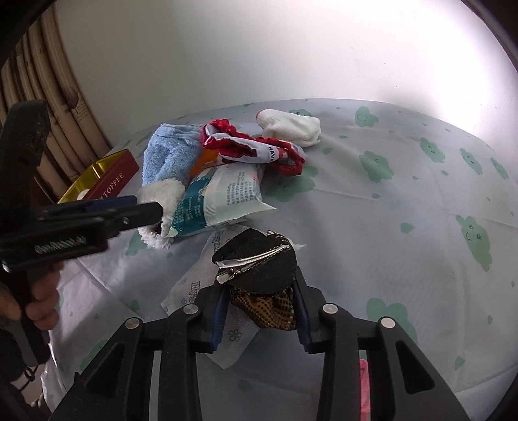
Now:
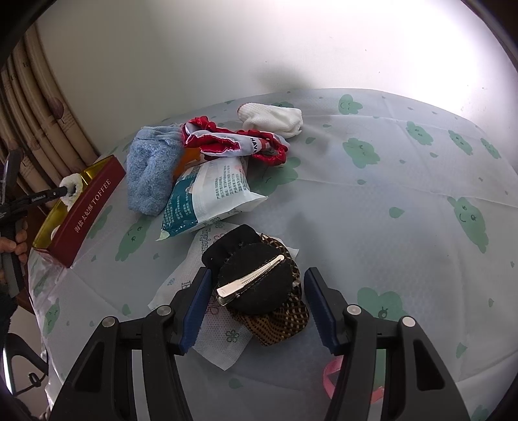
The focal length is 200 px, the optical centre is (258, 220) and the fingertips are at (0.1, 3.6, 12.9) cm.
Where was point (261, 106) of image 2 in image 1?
[280, 112]
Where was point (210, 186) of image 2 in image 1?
[223, 191]
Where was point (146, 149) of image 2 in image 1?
[165, 146]
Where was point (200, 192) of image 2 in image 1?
[212, 196]
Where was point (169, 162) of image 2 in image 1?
[187, 161]
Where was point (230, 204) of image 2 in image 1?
[239, 212]
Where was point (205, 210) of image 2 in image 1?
[215, 213]
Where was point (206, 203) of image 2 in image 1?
[216, 207]
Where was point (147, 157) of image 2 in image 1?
[165, 154]
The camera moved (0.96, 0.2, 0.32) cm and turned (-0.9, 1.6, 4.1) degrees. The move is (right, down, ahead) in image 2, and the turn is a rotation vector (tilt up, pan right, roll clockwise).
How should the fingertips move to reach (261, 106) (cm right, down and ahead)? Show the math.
Match in image 1: (280, 112)
Lens distortion: too large to triangulate
Estimated depth ≈ 25.2 cm
Right of the camera ≈ 0.5 cm
Down from the camera ≈ -16.3 cm
Offset = (right, down, depth) - fingertips = (0.5, -16.3, 25.2) - (0.1, 3.6, 12.9) = (0.4, -19.9, 12.3) cm
Would closing now pinch that exact spot? no
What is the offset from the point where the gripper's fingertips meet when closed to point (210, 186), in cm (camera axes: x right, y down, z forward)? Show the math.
Match in image 1: (223, 191)
Lens distortion: small
With the camera's turn undone = (223, 191) rotated by (0.9, -1.6, -4.1) degrees = (215, 190)
Shift in x = 215 - 210 = 5 px, too small to triangulate
Estimated depth ≈ 15.4 cm
Right of the camera = (x - centre x) * depth / focal length = (210 - 258) * 15.4 / 200 = -3.7 cm
Down from the camera = (y - centre y) * depth / focal length = (186 - 220) * 15.4 / 200 = -2.6 cm
Offset = (right, down, depth) - fingertips = (-3.7, -2.6, 15.4) - (0.1, 3.6, 12.9) = (-3.8, -6.2, 2.5) cm
Would closing now pinch that exact spot? no
